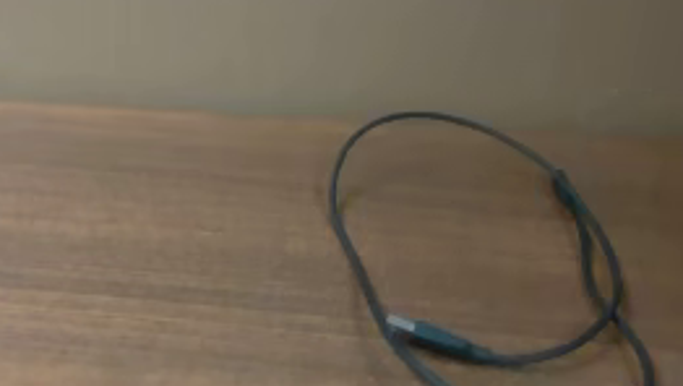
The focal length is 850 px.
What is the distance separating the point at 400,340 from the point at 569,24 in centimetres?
31.8

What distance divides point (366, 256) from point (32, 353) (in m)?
0.189

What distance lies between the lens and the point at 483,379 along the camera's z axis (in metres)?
0.403

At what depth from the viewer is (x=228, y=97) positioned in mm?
632

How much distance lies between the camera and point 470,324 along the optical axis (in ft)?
1.435

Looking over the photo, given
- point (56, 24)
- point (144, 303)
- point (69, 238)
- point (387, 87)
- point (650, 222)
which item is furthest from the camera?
point (387, 87)

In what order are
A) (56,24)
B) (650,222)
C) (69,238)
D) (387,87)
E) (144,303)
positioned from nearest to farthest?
(144,303), (69,238), (650,222), (56,24), (387,87)

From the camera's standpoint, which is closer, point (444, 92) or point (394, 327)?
point (394, 327)

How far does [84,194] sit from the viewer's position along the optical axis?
1.627 feet

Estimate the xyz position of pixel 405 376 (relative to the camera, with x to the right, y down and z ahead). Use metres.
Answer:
(0.027, 0.082, 0.397)

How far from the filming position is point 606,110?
2.196ft

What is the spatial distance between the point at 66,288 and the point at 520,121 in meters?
0.384

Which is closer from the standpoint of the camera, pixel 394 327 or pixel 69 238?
pixel 394 327

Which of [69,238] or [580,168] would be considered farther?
[580,168]

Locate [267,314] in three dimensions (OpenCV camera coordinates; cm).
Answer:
(-3.8, 5.9, 42.2)

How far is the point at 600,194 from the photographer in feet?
1.897

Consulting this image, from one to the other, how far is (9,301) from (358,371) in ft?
0.562

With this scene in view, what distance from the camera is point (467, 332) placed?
43.1cm

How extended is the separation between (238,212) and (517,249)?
0.160 metres

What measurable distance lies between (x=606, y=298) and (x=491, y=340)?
7.9 centimetres

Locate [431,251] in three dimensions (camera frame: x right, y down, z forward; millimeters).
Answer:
(48, 32, 491)

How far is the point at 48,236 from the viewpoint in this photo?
45.2 cm

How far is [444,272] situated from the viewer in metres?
0.474
